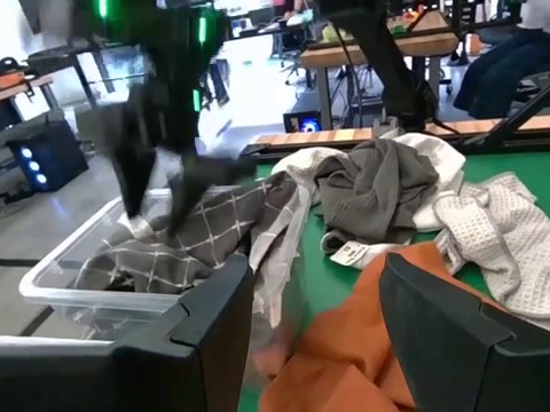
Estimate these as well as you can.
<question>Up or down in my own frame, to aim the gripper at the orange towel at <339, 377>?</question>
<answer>down</answer>
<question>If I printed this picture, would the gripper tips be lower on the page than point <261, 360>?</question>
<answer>no</answer>
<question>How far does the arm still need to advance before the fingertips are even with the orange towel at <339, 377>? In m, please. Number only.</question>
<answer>0.18</answer>
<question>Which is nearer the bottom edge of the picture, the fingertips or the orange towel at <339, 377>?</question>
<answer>the orange towel at <339, 377></answer>
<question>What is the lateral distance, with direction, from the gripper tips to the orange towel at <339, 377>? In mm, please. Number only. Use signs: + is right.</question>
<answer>45</answer>
